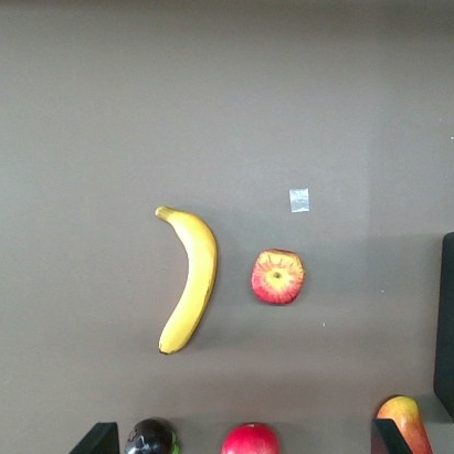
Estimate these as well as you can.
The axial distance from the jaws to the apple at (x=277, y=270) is 35 cm.
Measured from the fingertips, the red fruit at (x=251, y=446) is 39 cm away.
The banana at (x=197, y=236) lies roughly 40 cm from the fingertips.
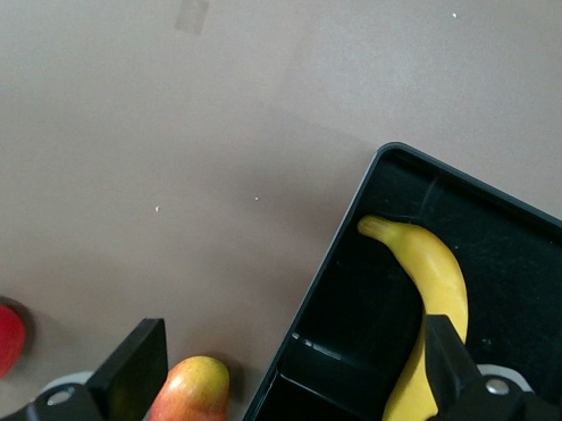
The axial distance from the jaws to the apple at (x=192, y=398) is 17 cm.
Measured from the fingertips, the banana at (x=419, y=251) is 19 cm away.
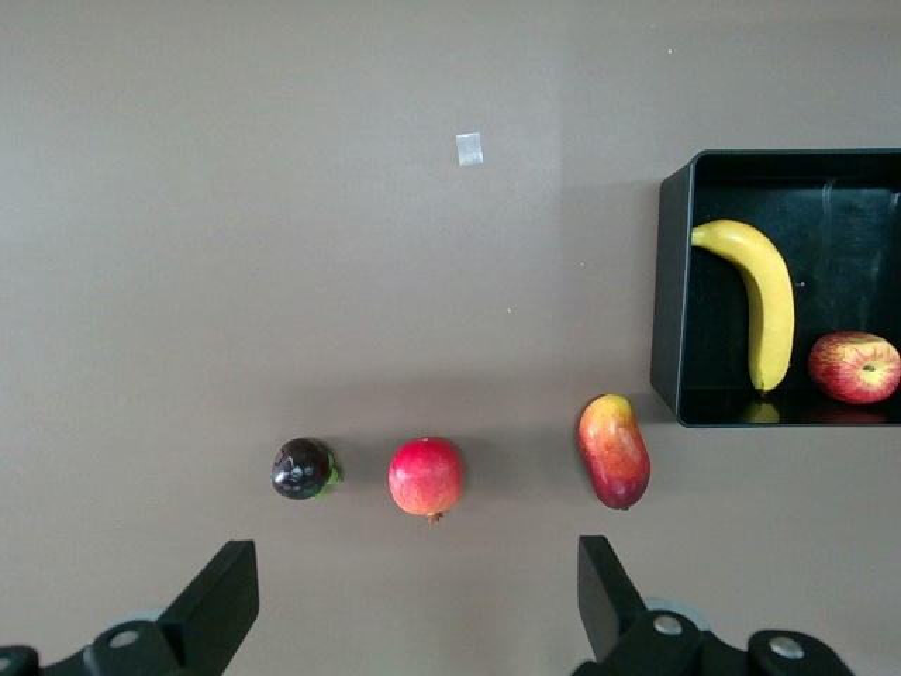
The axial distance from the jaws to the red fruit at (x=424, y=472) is 37 cm.
